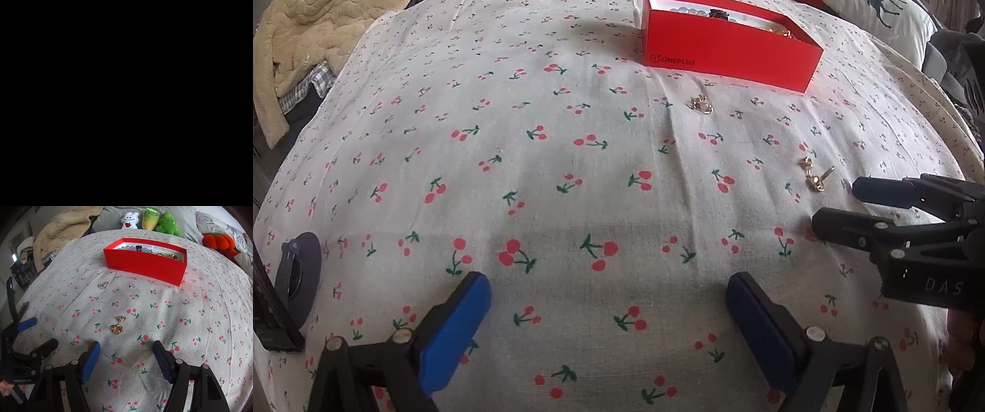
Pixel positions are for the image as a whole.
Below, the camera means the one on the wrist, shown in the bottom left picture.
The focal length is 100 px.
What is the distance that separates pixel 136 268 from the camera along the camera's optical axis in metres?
0.19

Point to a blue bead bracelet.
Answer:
(130, 247)

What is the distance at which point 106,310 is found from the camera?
0.483 feet

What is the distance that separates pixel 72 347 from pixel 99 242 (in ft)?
1.55

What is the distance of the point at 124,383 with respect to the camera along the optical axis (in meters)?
0.08

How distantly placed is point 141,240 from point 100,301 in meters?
0.20

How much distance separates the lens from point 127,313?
14.0 centimetres

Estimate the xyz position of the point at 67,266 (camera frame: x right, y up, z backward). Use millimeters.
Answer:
(-201, 172, -253)

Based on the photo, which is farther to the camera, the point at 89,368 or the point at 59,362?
the point at 59,362

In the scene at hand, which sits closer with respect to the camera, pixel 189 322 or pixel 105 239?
pixel 189 322

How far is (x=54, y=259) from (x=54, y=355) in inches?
27.53

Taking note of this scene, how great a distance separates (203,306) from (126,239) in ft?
0.83

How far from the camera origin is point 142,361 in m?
0.10

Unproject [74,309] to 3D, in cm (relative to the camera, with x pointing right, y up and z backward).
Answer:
(-9.0, 1.3, -15.0)

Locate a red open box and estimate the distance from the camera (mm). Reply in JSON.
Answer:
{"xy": [145, 268], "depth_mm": 176}

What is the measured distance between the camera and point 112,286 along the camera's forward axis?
0.18m

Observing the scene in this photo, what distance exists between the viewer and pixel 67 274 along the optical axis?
8.66 inches

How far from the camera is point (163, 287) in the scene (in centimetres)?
16.3

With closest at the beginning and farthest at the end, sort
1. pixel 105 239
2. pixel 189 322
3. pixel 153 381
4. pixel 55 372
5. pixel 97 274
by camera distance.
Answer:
pixel 55 372
pixel 153 381
pixel 189 322
pixel 97 274
pixel 105 239
